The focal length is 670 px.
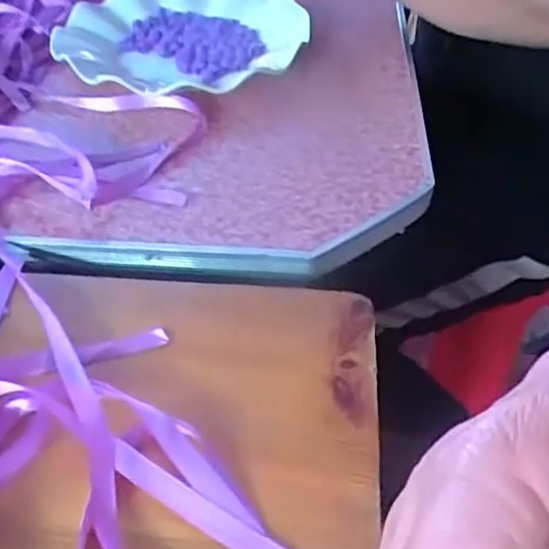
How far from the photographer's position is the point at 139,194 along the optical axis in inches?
15.23

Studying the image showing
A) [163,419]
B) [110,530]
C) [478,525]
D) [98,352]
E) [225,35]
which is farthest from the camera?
[225,35]

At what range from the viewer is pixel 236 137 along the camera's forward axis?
0.433 m

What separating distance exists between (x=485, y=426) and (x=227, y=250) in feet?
0.746

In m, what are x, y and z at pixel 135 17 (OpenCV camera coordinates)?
(-0.114, -0.210, 0.544)

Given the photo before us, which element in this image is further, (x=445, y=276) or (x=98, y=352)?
(x=445, y=276)

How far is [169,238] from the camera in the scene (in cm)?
35.8

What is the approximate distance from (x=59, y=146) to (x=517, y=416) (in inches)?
13.46

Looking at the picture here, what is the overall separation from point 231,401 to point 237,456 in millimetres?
27

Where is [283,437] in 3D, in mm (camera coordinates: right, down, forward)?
(4, 66, 272)

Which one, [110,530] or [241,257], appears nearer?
[110,530]

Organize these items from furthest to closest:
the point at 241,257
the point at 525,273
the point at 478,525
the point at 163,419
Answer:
1. the point at 525,273
2. the point at 241,257
3. the point at 163,419
4. the point at 478,525

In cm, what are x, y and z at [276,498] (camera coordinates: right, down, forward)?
(0.1, 8.3, 25.2)

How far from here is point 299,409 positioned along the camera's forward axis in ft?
0.925

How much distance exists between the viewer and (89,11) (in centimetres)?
53.4

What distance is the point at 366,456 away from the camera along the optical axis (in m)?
0.263

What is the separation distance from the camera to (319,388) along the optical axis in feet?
0.945

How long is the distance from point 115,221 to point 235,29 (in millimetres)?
227

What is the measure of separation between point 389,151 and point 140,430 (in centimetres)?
24.2

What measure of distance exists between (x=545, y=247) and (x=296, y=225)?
40.4 centimetres

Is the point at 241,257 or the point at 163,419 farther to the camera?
the point at 241,257

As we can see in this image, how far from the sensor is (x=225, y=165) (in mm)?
410

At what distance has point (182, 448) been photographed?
25.9 cm
